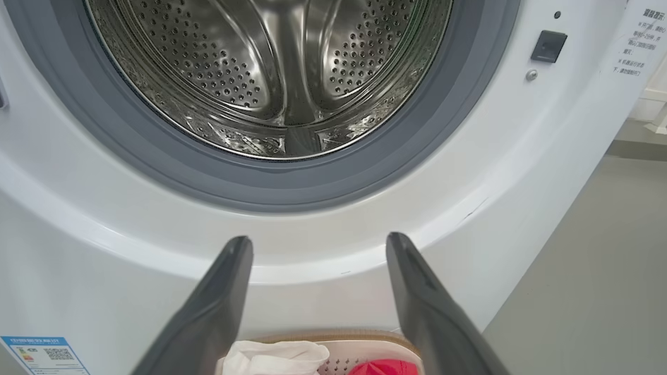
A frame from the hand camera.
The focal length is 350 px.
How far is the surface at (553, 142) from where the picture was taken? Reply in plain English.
From the lens, the surface at (553, 142) is about 0.290 meters away.
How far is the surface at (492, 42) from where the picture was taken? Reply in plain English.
From the lens, the surface at (492, 42) is about 0.260 meters away.
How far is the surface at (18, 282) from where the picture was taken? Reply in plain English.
From the lens, the surface at (18, 282) is about 0.308 meters away.
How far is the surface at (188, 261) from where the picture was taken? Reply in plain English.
From the lens, the surface at (188, 261) is about 0.341 meters away.
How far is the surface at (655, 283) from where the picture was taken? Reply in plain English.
From the lens, the surface at (655, 283) is about 0.824 meters away.
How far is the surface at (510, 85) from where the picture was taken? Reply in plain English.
From the lens, the surface at (510, 85) is about 0.279 meters away.
